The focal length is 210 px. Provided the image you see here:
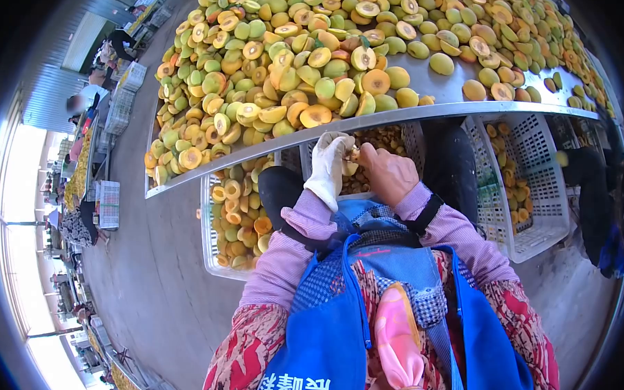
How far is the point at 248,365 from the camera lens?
0.141 m

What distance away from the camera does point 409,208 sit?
0.289 metres

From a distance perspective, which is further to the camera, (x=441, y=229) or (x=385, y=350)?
(x=441, y=229)

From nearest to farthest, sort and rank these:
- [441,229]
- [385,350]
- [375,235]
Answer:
[385,350] → [441,229] → [375,235]

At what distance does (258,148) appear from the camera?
1.538ft

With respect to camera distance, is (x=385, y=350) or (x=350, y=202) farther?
(x=350, y=202)

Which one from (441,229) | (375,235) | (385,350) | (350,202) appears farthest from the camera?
(350,202)

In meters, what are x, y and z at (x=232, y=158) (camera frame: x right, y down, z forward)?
(-0.198, -0.093, 0.495)

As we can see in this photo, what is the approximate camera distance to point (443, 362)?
0.107 metres

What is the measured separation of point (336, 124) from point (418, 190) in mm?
210

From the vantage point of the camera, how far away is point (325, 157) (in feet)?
1.043

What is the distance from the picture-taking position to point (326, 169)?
0.317m

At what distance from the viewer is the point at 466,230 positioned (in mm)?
258

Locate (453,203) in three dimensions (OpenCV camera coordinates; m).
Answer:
(0.277, 0.013, 0.348)

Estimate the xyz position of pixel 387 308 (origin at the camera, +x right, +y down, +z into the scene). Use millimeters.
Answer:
(66, 98, 157)

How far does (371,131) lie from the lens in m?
0.824

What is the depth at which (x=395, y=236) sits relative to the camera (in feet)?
1.147

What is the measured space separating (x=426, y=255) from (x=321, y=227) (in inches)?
6.36

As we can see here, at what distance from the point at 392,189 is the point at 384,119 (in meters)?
0.161

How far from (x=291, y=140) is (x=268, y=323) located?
35.8cm

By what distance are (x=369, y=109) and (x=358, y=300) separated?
1.191 feet

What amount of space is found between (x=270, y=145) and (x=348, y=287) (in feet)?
1.179

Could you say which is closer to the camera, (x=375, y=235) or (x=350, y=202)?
(x=375, y=235)
